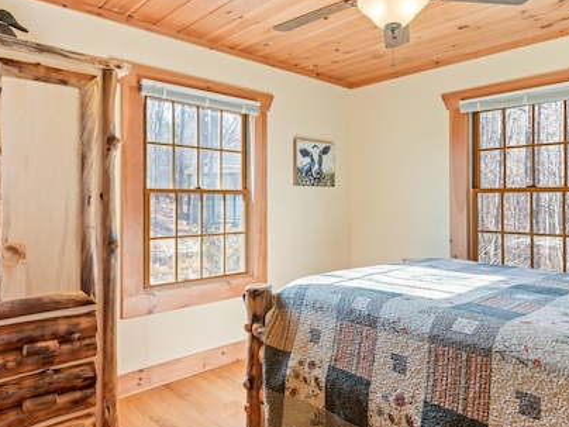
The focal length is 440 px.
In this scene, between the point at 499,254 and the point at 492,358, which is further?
the point at 499,254

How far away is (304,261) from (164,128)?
175 centimetres

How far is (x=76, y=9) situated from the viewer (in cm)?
277

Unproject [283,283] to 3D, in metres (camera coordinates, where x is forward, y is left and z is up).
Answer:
(3.91, 0.01, -0.64)

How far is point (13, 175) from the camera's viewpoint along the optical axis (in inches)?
74.7

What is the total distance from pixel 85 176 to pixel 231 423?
158cm

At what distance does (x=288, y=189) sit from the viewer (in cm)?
396

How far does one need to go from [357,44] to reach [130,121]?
5.84 feet

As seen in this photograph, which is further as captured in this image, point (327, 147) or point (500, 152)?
point (327, 147)

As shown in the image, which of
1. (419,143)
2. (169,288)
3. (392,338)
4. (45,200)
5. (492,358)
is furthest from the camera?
(419,143)

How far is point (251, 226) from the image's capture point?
12.1ft

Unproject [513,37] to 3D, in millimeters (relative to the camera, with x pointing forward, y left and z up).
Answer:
(3320, -1691, 1292)

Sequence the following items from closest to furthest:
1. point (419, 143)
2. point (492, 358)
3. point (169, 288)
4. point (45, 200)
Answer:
point (492, 358) < point (45, 200) < point (169, 288) < point (419, 143)

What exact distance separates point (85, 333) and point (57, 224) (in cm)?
53

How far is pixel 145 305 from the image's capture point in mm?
3016

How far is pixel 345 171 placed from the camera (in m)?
4.49

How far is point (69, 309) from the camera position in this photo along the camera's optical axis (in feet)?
6.62

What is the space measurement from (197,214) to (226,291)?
0.65 metres

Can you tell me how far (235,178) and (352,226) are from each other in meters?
1.49

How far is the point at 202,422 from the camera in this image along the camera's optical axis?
2500 millimetres

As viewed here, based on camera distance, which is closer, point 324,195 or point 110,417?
point 110,417

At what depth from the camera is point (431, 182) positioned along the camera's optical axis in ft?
12.8

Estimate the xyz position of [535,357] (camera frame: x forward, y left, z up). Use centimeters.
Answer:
(131, -77, -44)
